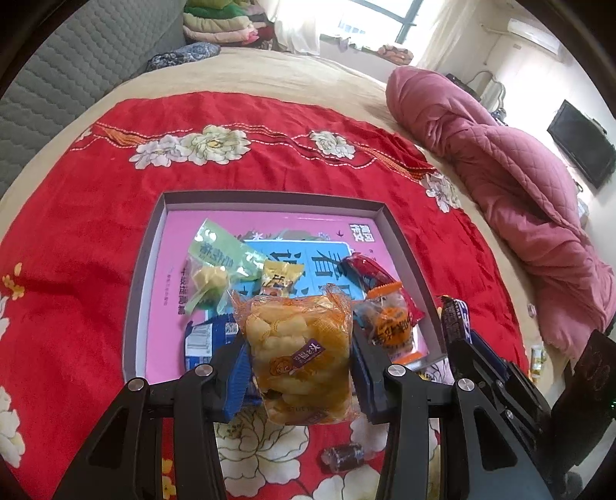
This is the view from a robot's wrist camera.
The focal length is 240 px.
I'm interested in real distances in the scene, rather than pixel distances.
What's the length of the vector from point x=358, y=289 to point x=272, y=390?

Approximately 17.7 centimeters.

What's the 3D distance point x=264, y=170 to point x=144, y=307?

They're about 24.9 centimeters apart.

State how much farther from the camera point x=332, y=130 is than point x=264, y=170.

12.0 centimeters farther.

